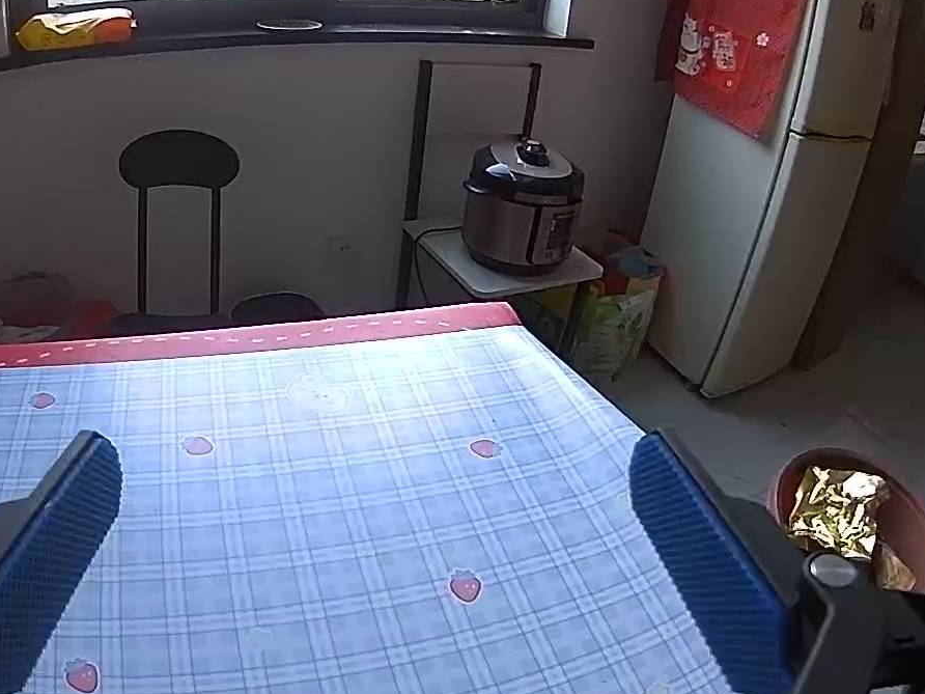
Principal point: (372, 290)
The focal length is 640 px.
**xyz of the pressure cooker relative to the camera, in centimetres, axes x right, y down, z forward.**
(32.0, -11.8, 137.7)

